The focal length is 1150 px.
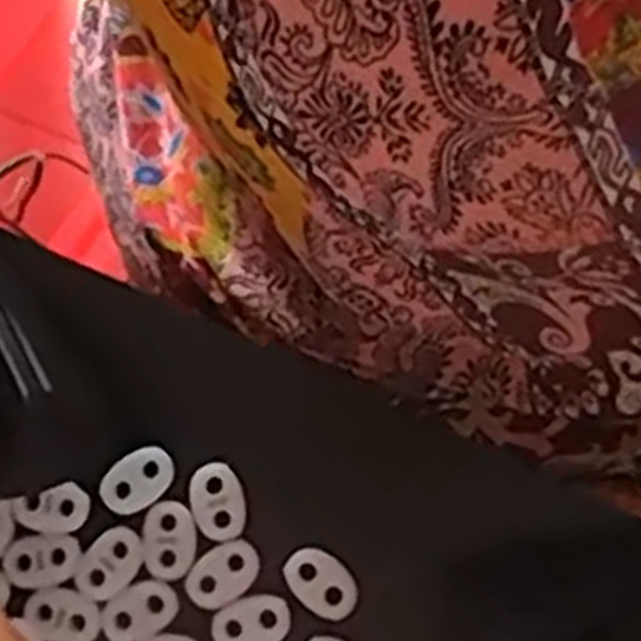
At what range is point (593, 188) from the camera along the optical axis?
0.258 m

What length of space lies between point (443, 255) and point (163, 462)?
10.8 cm

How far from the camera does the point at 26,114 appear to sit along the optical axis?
1127 millimetres

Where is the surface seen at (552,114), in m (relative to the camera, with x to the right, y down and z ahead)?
(0.050, -0.045, 0.248)

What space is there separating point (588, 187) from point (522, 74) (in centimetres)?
3.2

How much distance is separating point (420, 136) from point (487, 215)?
28mm

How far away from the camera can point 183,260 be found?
410mm

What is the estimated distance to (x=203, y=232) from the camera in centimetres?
40.7

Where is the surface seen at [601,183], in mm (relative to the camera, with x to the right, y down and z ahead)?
(63, -31, 257)

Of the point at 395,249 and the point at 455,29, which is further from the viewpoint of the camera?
the point at 395,249

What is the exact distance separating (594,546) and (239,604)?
0.104m

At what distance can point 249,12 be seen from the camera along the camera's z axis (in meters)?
0.257

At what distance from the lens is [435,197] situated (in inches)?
10.82

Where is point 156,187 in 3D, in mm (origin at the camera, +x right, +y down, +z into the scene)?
(-59, -48, 416)

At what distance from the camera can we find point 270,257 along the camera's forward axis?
0.392 metres

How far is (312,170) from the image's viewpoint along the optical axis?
0.282 m

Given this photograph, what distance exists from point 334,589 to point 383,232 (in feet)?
0.356

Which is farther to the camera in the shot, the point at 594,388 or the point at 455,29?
the point at 594,388

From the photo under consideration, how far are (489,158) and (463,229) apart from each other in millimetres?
26

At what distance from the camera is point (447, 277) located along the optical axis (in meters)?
0.320
